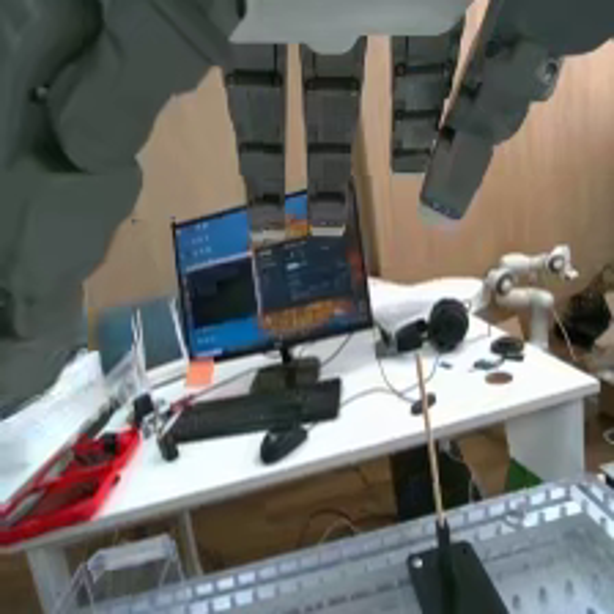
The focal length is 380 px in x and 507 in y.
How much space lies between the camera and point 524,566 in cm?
36.1

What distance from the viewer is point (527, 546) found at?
378mm

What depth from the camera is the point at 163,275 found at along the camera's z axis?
2662 mm

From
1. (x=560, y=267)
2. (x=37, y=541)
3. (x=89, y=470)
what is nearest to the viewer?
(x=37, y=541)

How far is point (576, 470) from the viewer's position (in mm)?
739

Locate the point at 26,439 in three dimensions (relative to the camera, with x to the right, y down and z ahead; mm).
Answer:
(-744, 265, 972)

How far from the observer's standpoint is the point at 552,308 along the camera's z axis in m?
2.508

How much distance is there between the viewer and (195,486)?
729 mm

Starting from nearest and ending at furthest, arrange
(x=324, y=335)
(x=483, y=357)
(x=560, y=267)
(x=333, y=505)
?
(x=483, y=357)
(x=324, y=335)
(x=333, y=505)
(x=560, y=267)

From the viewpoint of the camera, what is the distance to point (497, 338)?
3.264 ft

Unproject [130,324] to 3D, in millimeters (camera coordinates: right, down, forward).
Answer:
(-1236, 100, 2557)

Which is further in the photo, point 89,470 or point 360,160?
point 360,160

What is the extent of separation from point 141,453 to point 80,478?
130 millimetres

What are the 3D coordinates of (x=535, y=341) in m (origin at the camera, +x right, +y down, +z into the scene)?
(1.496, 0.180, 2.481)

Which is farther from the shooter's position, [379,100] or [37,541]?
[379,100]

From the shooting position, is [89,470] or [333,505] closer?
[89,470]

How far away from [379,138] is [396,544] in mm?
2314

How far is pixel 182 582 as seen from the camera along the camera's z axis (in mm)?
409

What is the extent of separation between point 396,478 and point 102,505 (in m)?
0.752

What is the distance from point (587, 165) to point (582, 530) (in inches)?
115.86

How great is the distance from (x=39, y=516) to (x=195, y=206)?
2.092 meters

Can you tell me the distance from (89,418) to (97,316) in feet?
5.483

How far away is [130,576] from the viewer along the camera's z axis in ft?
1.338
